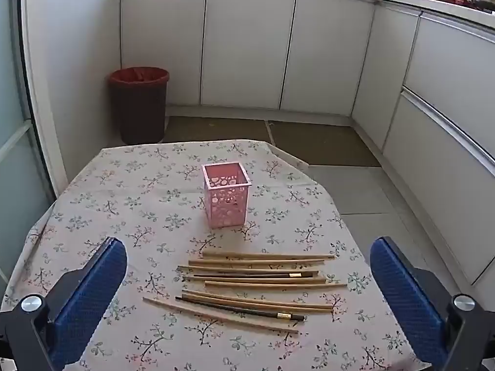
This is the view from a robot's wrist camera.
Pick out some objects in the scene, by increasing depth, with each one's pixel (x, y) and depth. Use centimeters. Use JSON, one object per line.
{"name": "wooden chopstick", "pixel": [194, 310], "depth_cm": 40.7}
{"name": "pink plastic basket", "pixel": [227, 185], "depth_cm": 60.2}
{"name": "brown trash can", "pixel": [138, 95], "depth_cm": 112.9}
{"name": "brown floor mat", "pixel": [179, 128], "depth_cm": 143.4}
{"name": "brown floor mat", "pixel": [314, 144], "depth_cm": 144.3}

